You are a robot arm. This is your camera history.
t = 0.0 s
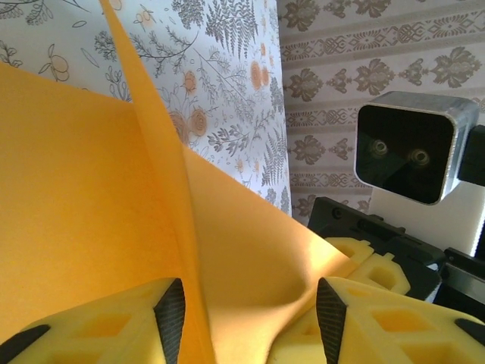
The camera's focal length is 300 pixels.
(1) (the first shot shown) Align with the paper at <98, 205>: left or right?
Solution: Left
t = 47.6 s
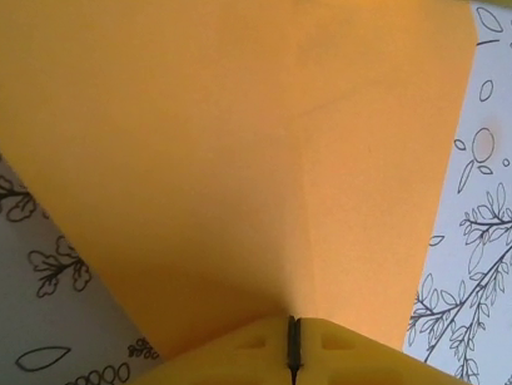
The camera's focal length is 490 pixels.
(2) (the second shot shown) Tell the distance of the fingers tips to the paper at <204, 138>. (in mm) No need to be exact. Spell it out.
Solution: Forty-four millimetres
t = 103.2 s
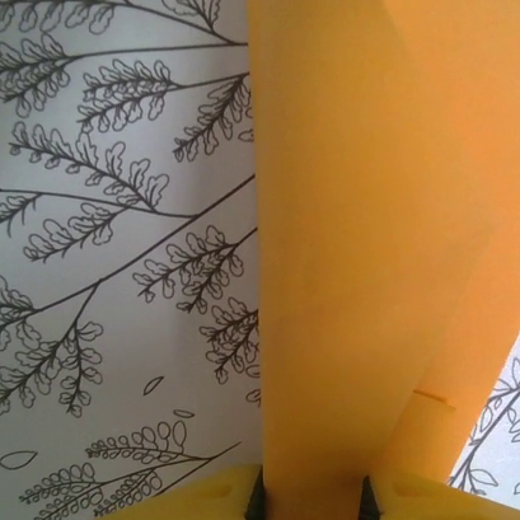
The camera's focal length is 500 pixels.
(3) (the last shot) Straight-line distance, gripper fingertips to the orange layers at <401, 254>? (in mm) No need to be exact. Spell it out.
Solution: Forty-seven millimetres
